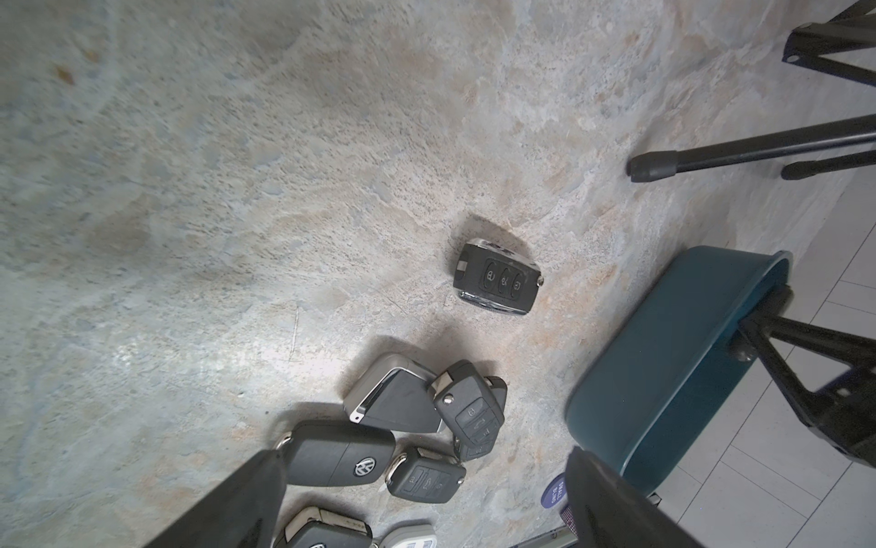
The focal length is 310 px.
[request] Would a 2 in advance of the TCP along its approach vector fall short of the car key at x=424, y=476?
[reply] Yes
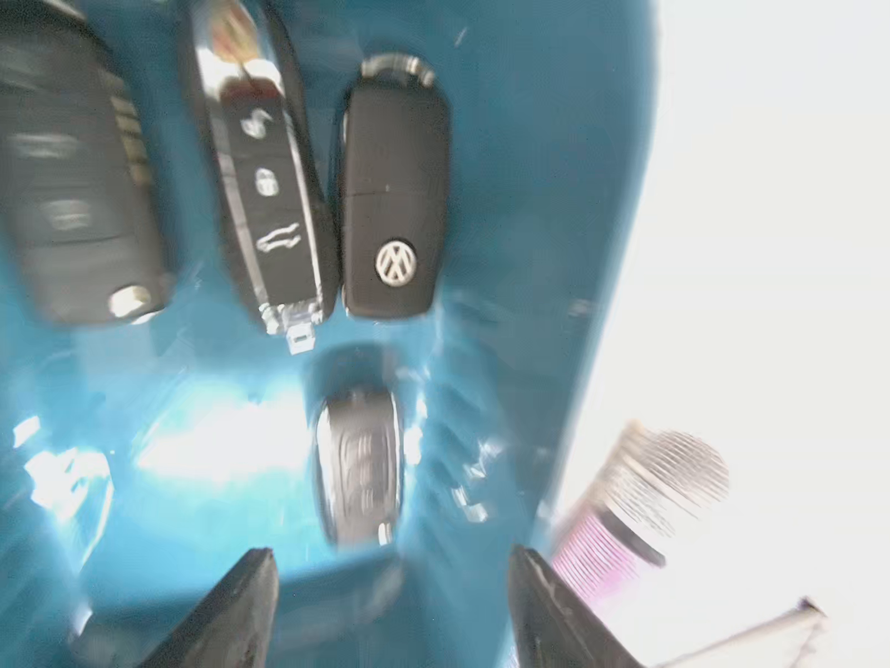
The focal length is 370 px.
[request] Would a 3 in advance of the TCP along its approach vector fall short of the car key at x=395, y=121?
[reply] No
